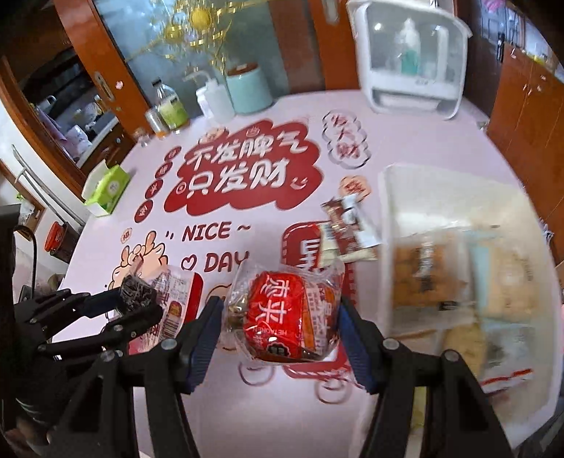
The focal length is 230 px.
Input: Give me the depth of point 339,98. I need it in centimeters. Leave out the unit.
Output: 52.7
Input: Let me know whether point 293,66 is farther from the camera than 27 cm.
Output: yes
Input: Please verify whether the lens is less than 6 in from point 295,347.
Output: yes
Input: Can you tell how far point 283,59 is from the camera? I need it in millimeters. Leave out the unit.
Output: 536
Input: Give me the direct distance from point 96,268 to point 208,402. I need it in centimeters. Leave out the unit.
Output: 40.4
